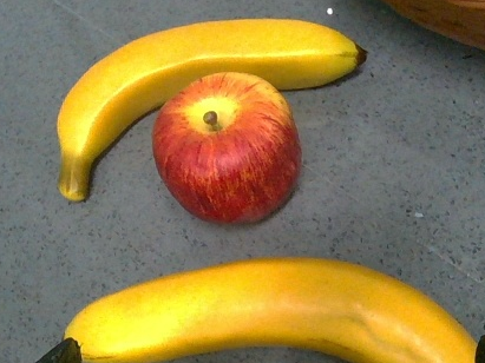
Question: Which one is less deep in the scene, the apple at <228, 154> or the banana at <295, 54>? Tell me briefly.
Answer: That would be the apple.

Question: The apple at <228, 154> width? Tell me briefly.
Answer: Looks like 6.7 cm.

